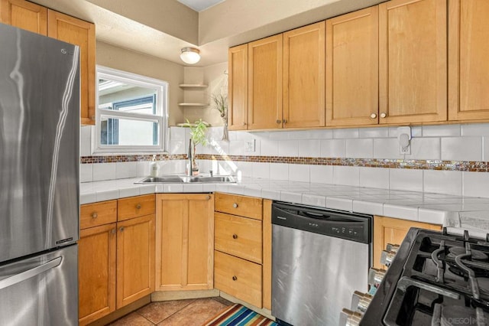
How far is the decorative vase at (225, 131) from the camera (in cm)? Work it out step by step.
Edge pixels: (225, 118), (225, 141)
Real size ≈ 25.3 cm
Apparent size = 141 - 118 = 23 px
Focal length ≈ 280 px
Depth = focal length · real size / apparent size = 280 · 25.3 / 23 = 308.0 cm
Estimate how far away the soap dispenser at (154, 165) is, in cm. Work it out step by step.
Edge pixels: (155, 154), (154, 177)
Real size ≈ 21.8 cm
Apparent size = √((155 - 154)² + (177 - 154)²) = 23 px
Depth = focal length · real size / apparent size = 280 · 21.8 / 23 = 265.4 cm
